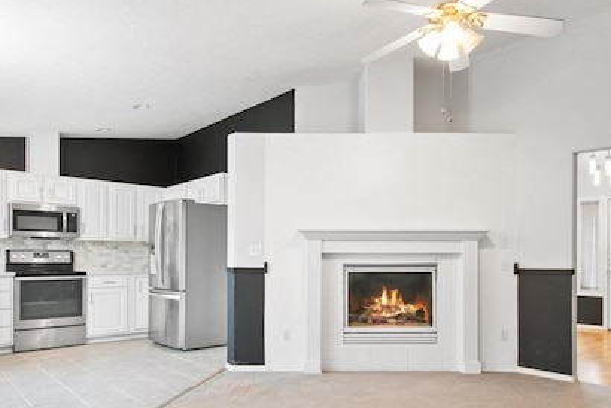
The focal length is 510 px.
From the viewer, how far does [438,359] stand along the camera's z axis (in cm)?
451

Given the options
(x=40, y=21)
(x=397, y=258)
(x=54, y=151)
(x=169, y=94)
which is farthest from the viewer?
(x=54, y=151)

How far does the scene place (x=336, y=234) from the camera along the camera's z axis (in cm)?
454

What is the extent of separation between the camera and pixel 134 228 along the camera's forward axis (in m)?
6.92

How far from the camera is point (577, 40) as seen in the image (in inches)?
169

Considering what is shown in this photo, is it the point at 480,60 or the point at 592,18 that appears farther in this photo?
the point at 480,60

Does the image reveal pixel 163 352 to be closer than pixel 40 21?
No

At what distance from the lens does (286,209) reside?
187 inches

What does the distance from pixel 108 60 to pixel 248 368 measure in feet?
9.83

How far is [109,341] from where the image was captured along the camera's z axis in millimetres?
6297

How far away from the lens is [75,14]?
368 centimetres

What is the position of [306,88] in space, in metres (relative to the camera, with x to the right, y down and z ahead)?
(0.01, -1.21, 5.44)

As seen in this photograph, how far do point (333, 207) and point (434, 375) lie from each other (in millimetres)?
1718

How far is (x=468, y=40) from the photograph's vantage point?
302 cm

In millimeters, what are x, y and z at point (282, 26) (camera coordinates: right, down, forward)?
(-178, -1375, 4018)

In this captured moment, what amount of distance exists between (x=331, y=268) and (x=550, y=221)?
1957mm

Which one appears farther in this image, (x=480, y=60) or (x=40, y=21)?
(x=480, y=60)

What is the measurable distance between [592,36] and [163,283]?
4.92 metres

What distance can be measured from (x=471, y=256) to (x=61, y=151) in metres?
5.50

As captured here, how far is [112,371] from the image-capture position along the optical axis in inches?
184

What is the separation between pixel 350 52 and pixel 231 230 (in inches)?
75.9

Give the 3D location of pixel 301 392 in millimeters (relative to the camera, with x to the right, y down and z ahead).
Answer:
(-28, 1441, 3834)

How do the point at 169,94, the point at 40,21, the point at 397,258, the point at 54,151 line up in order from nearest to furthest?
the point at 40,21 < the point at 397,258 < the point at 169,94 < the point at 54,151
